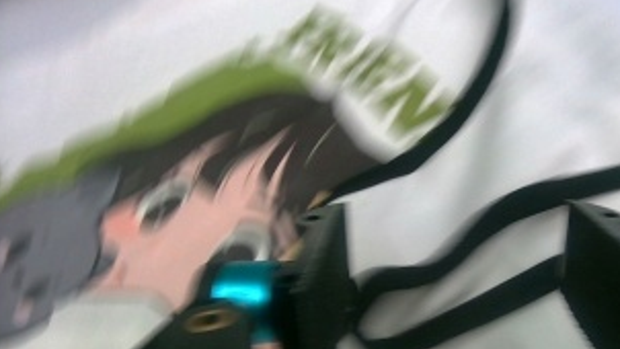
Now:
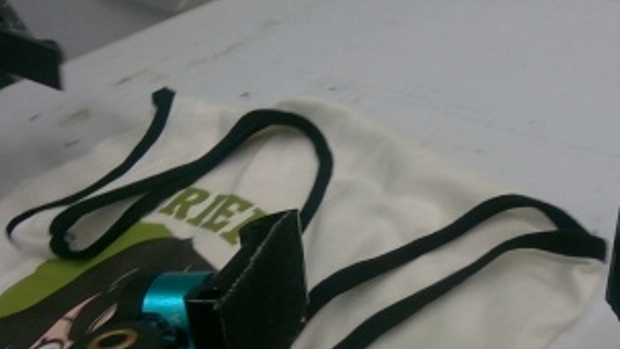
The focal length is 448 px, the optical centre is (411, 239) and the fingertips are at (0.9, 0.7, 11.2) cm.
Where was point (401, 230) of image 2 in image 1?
[610, 147]
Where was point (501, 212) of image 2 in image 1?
out of view
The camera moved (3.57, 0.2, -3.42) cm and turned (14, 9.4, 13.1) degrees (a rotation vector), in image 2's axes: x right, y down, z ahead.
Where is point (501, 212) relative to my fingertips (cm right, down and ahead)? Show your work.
In image 1: out of view, so can't triangulate
Depth by eye ≈ 19.9 cm
Right of the camera = (x − centre x) × depth / focal length = (501 − 411) × 19.9 / 448 = 4.0 cm
Down from the camera = (y − centre y) × depth / focal length = (212 − 239) × 19.9 / 448 = -1.2 cm
Offset = (right, down, depth) − fingertips = (4.0, -1.2, 19.9) − (0.9, 0.7, 11.2) = (3.1, -1.9, 8.7) cm
Between the fingers? no
